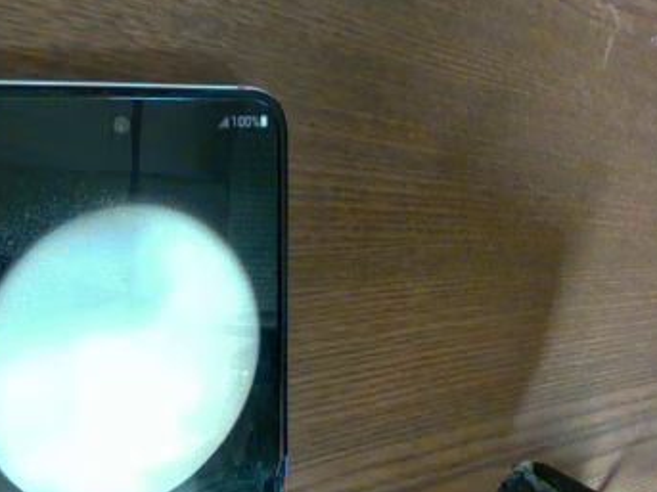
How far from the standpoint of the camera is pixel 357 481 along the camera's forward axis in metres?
0.168

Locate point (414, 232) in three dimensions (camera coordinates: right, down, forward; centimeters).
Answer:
(2.2, -0.3, 17.3)

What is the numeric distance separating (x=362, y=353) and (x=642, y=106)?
0.168 m

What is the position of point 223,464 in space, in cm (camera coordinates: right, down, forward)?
(-2.1, 4.3, 12.0)

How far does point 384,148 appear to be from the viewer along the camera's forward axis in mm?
161

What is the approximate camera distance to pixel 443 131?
0.581 feet

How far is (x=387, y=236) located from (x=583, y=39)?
0.366 feet

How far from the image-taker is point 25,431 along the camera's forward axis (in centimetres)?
9.1

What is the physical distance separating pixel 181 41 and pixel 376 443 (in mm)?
115

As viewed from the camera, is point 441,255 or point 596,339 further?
point 596,339

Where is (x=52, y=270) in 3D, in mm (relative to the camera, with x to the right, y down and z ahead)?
(-43, 4, 91)

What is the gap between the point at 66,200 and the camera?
0.300 feet

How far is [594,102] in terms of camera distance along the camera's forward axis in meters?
0.235

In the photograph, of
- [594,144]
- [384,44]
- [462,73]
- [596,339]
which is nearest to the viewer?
[384,44]

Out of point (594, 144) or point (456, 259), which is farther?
point (594, 144)

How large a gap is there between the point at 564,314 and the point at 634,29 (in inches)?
4.24

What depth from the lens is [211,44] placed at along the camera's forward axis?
0.401 ft

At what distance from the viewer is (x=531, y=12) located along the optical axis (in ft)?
0.661

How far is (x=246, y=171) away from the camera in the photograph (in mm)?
114

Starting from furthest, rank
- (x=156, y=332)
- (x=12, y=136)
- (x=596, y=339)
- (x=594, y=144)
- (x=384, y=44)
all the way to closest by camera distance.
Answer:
(x=596, y=339)
(x=594, y=144)
(x=384, y=44)
(x=156, y=332)
(x=12, y=136)

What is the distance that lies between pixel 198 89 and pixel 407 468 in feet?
0.418

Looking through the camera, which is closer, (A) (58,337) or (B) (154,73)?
(A) (58,337)
